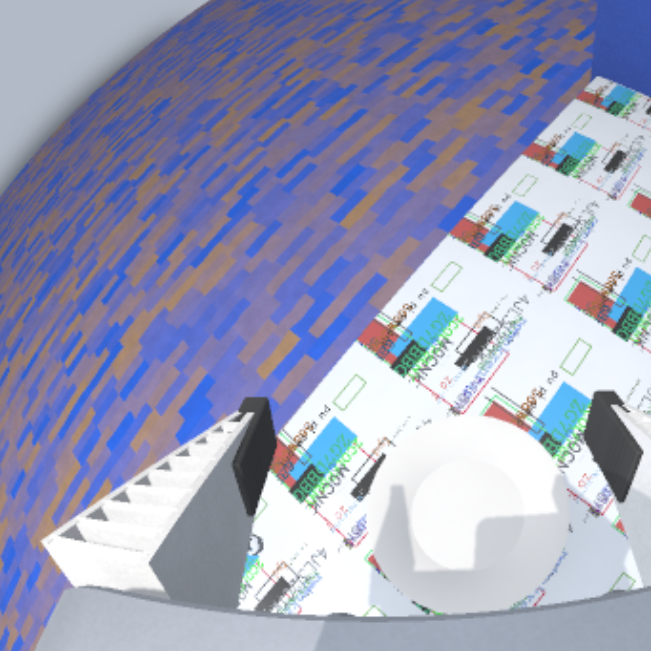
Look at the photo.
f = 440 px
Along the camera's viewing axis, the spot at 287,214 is 1.596 m out.
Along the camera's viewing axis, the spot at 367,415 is 0.417 m out.
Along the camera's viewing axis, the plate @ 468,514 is 0.339 m out.
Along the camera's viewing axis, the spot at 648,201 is 0.403 m out.
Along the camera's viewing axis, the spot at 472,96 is 1.580 m out.
